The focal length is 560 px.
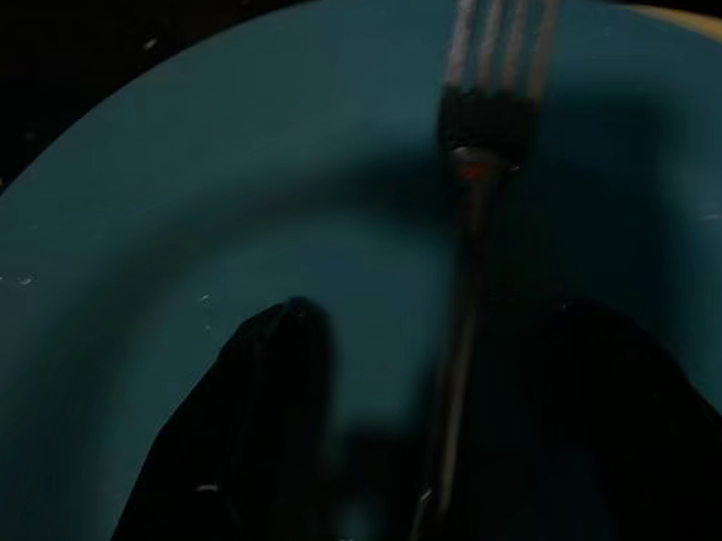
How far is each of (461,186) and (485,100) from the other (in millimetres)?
20

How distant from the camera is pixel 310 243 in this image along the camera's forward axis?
12.2cm

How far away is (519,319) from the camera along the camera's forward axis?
10.4cm

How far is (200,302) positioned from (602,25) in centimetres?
10.3

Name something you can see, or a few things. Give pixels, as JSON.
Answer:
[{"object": "fork handle", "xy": [463, 278]}]

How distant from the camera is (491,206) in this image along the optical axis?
11.3 centimetres

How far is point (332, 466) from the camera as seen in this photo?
0.330 feet

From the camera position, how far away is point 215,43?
0.127m

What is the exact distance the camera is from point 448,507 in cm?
9.2

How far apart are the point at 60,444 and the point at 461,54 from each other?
113mm

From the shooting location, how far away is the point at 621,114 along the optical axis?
11.1cm

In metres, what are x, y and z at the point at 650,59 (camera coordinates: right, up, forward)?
(0.060, 0.043, 0.110)

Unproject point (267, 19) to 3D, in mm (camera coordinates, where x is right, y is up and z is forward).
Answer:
(-21, 58, 128)

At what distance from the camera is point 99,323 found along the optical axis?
4.55 inches

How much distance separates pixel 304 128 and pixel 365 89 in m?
0.016
